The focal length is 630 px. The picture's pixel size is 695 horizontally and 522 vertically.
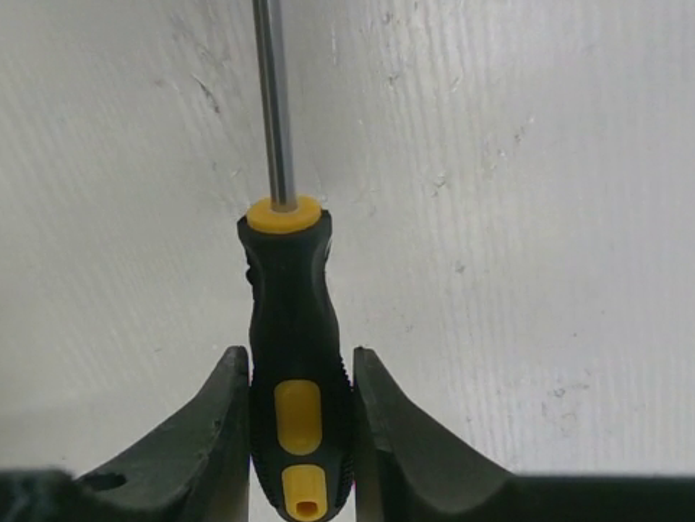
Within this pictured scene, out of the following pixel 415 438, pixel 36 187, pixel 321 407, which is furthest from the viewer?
pixel 36 187

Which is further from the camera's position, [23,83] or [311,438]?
[23,83]

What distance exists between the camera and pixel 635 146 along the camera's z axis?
0.221 metres

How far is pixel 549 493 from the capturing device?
34 millimetres

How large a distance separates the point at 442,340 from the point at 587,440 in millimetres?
90

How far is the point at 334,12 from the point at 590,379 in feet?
0.596

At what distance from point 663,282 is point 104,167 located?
0.213 meters

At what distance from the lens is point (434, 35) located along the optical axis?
20.0 cm

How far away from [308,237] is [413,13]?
0.111 metres

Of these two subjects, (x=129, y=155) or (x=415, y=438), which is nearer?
(x=415, y=438)

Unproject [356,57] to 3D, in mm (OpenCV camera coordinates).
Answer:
(2, -65, 201)

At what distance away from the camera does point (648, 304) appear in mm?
252

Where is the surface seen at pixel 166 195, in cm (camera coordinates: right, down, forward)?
(-6.5, -2.3, 22.0)

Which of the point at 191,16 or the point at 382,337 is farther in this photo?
the point at 382,337

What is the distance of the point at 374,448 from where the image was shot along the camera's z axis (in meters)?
0.083

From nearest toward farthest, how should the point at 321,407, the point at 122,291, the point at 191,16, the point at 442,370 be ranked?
the point at 321,407 < the point at 191,16 < the point at 122,291 < the point at 442,370

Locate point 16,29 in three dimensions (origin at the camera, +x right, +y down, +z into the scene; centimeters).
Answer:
(-10.4, -7.2, 19.1)

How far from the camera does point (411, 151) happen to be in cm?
21.7

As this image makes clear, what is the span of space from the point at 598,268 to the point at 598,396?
0.212 feet

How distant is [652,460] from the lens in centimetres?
29.3

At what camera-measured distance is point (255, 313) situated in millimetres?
124

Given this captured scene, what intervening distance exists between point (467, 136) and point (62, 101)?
0.136m

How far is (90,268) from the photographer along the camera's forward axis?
0.231 meters
